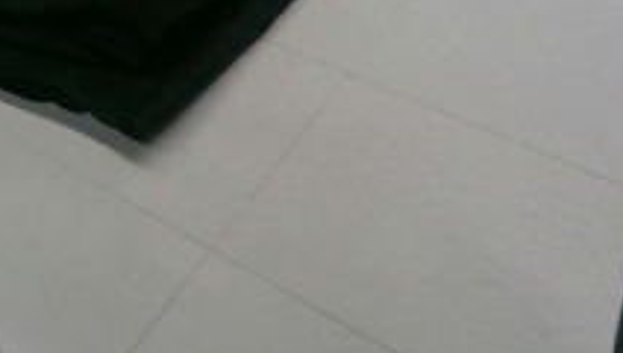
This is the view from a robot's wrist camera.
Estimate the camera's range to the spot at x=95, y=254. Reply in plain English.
20 cm.

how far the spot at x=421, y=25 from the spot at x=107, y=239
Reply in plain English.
~16 cm

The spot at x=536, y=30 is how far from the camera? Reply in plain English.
About 27 cm from the camera.

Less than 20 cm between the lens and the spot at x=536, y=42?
No.

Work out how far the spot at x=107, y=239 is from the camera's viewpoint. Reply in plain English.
It's about 21 cm away.

